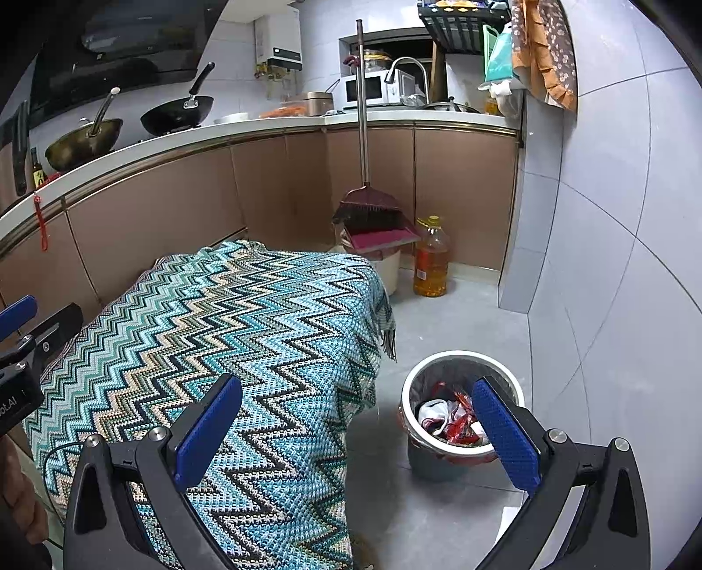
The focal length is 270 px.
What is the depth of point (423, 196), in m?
1.148
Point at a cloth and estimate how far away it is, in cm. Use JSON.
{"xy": [228, 329], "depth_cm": 34.9}
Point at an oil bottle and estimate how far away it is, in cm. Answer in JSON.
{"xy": [432, 259], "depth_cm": 109.9}
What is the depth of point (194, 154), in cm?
61.0
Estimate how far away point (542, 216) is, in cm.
79.4
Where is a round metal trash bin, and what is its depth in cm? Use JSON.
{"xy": [461, 421], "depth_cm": 48.7}
